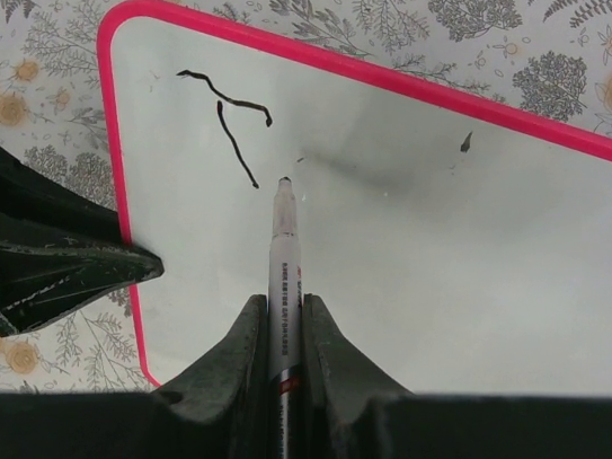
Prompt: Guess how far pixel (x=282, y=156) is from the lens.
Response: 20.2 cm

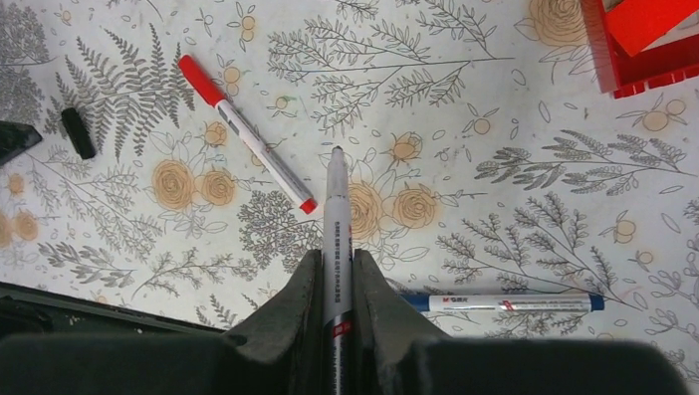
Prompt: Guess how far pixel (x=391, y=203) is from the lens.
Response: 28.3 cm

